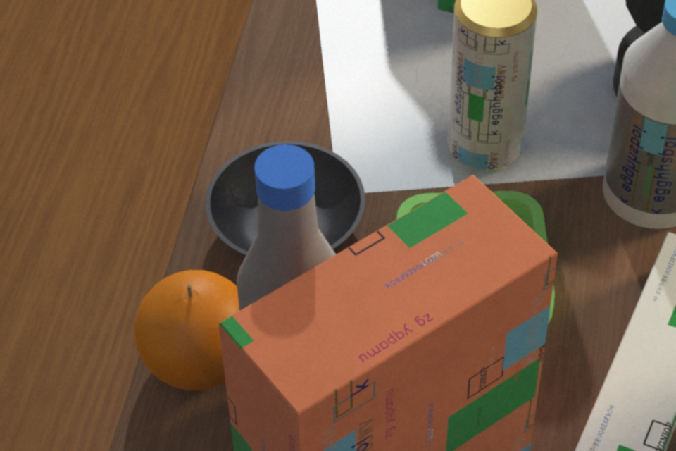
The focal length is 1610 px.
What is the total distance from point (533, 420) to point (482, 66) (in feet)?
0.790

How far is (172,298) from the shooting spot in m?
0.966

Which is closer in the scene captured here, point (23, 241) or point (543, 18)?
point (543, 18)

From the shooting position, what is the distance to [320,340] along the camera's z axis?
2.560 feet

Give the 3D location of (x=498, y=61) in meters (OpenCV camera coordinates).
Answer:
(0.103, -0.105, 1.032)

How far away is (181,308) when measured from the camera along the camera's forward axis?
3.152ft

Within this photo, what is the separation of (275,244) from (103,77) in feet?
5.026

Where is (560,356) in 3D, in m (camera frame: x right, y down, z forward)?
(0.140, 0.083, 1.016)

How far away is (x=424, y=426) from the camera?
2.774ft

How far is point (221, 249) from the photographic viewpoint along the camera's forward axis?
107.7 cm

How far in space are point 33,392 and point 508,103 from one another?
1067mm

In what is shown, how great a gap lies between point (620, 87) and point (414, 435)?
0.303 meters

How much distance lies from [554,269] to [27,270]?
137.2 cm

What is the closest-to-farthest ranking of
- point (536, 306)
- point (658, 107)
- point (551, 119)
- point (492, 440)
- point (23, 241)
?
1. point (536, 306)
2. point (492, 440)
3. point (658, 107)
4. point (551, 119)
5. point (23, 241)

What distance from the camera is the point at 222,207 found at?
107.9cm

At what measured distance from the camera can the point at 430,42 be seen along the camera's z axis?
1201mm

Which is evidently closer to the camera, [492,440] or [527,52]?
[492,440]

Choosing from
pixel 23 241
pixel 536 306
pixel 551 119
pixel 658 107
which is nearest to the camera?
pixel 536 306

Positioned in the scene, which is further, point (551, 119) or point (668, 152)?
point (551, 119)

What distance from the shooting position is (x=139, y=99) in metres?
2.291

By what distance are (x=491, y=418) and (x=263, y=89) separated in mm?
375

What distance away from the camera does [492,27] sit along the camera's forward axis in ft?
3.331

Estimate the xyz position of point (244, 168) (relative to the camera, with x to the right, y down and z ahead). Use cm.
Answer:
(-6.3, -3.9, 109.6)
